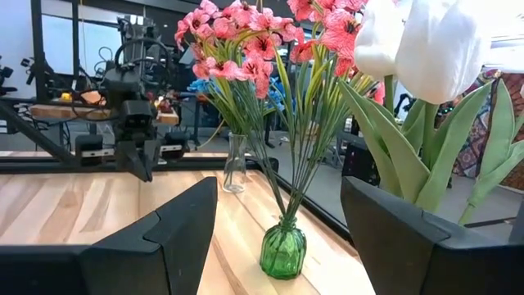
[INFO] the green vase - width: 6.5 centimeters
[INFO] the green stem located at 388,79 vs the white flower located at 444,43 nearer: the white flower
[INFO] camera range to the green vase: 37.4 centimeters
